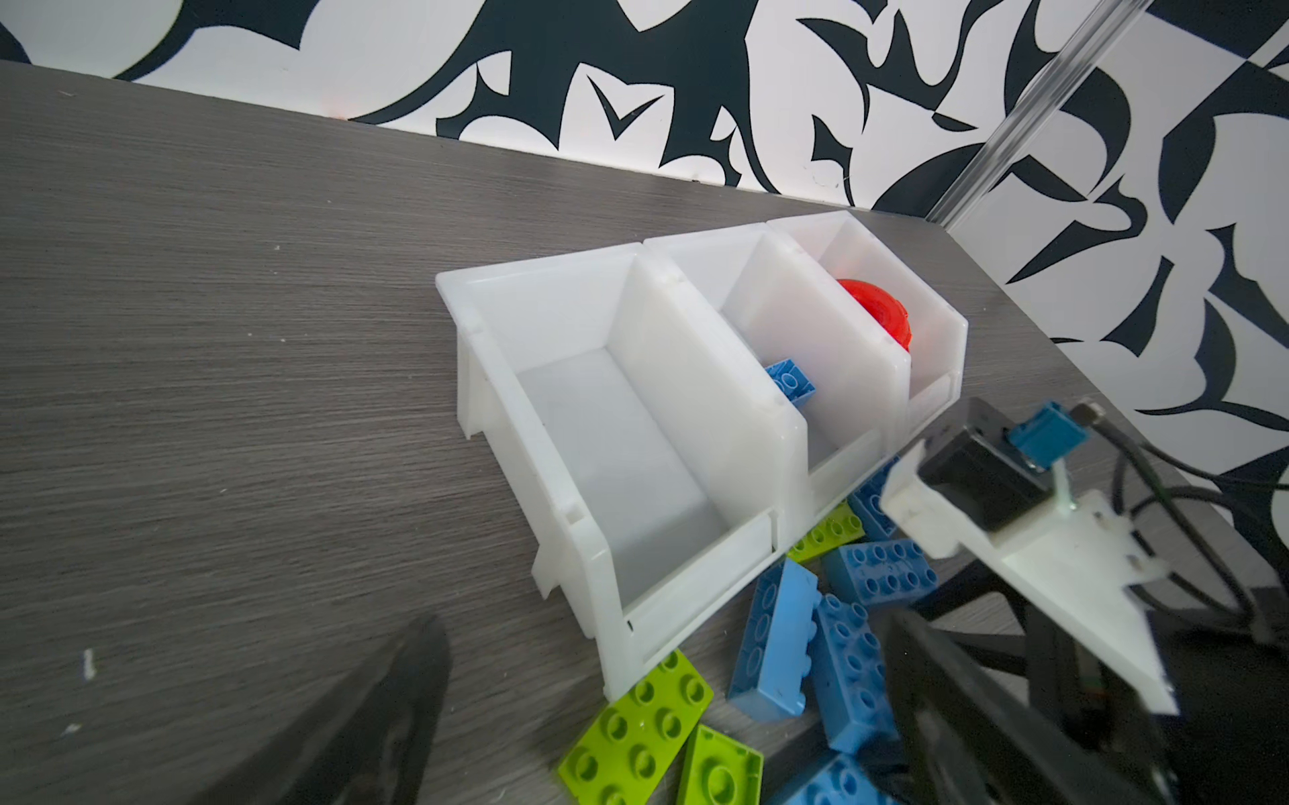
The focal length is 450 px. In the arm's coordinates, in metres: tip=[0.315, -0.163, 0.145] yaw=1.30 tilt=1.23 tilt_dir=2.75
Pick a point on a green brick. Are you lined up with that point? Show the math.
Green brick: at (722, 767)
Spot straight below the gripper: (553, 737)
Gap right in the picture ≈ 0.070 m
Gap up in the picture ≈ -0.009 m
Picture right, in the arm's axes = (cos(yaw), sin(yaw)) = (cos(1.30), sin(1.30)) = (0.267, 0.964)
Picture up, in the arm's axes = (-sin(yaw), cos(yaw)) = (-0.964, 0.267)
Move = gap right · picture right + gap up · picture up = 0.070 · (0.267, 0.964) + (-0.009) · (-0.964, 0.267) = (0.027, 0.065) m
Target = tip + move = (0.315, -0.163) + (0.027, 0.065) = (0.342, -0.098) m
Distance to move = √(0.027² + 0.065²) = 0.070 m
Lined up (within 0.02 m)? 0.070 ≥ 0.02, so no
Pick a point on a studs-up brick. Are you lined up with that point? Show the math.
Studs-up brick: at (615, 764)
Spot straight below the gripper: (553, 737)
Gap right in the picture ≈ 0.021 m
Gap up in the picture ≈ -0.010 m
Picture right, in the arm's axes = (cos(yaw), sin(yaw)) = (cos(1.30), sin(1.30)) = (0.267, 0.964)
Picture up, in the arm's axes = (-sin(yaw), cos(yaw)) = (-0.964, 0.267)
Move = gap right · picture right + gap up · picture up = 0.021 · (0.267, 0.964) + (-0.010) · (-0.964, 0.267) = (0.015, 0.018) m
Target = tip + move = (0.315, -0.163) + (0.015, 0.018) = (0.330, -0.145) m
Distance to move = √(0.015² + 0.018²) = 0.023 m
Lined up (within 0.02 m)? 0.023 ≥ 0.02, so no
